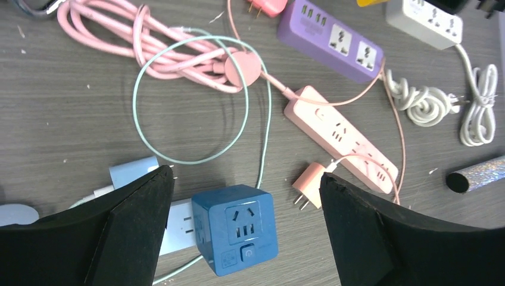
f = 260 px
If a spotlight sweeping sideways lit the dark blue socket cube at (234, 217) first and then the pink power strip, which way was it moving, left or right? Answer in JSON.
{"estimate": "right"}
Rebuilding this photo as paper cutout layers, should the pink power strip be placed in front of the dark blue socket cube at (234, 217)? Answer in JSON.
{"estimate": "no"}
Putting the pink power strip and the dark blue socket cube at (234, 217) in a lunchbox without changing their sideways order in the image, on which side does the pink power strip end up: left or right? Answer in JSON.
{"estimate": "right"}
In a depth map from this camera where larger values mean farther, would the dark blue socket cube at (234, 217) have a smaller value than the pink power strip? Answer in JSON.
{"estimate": "yes"}
